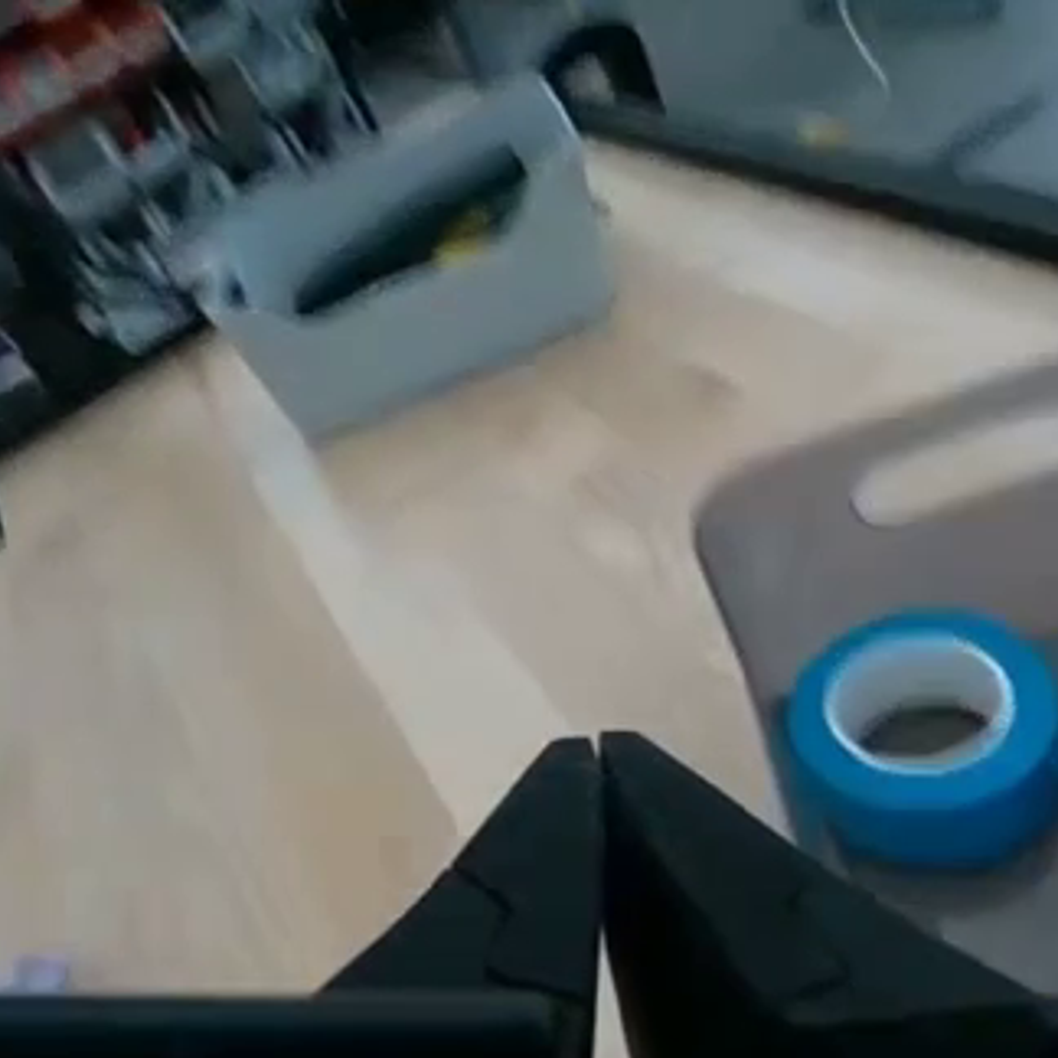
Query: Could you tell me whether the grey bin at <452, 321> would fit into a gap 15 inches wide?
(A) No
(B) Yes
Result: (B)
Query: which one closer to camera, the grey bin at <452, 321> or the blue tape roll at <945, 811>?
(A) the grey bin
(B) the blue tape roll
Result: (B)
